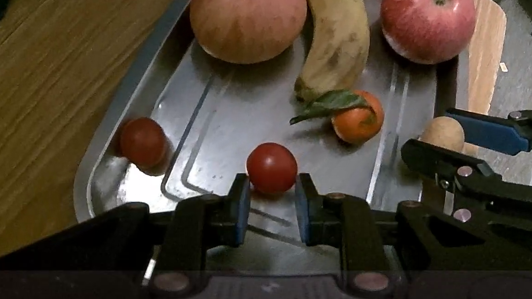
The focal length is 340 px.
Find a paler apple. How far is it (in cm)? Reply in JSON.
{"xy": [247, 9], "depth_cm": 17.3}
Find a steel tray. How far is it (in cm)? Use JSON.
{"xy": [141, 76], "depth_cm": 18.9}
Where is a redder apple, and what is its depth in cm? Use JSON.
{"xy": [428, 12], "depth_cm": 19.2}
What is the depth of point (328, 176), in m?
0.192
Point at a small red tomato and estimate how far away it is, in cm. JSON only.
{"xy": [271, 167], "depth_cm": 16.0}
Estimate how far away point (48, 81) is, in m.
0.196
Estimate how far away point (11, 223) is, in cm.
15.3
